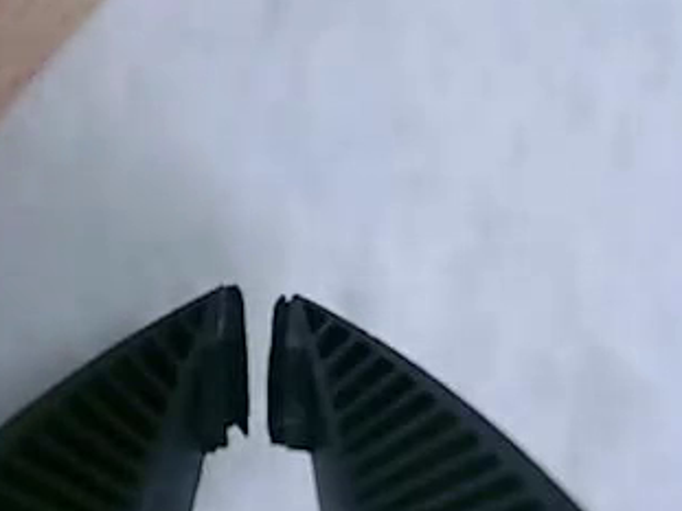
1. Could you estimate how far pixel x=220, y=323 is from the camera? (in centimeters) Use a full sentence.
From where the picture was taken, pixel x=220, y=323 is about 11.8 centimeters away.
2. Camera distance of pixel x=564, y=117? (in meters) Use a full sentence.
The camera is separated from pixel x=564, y=117 by 0.151 meters.
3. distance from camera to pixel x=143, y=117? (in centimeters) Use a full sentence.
Pixel x=143, y=117 has a depth from the camera of 13.4 centimeters.
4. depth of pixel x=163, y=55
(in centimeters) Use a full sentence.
Seen from the camera, pixel x=163, y=55 lies at a depth of 13.4 centimeters.
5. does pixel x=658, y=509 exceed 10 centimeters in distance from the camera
Yep.
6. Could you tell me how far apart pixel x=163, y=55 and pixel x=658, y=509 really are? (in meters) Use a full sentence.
The distance of pixel x=163, y=55 from pixel x=658, y=509 is about 0.102 meters.
